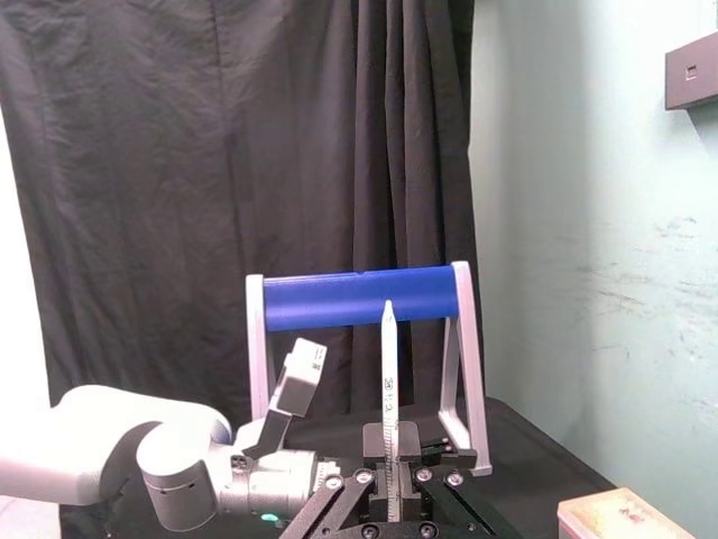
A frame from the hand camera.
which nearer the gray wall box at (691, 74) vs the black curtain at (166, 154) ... gray wall box
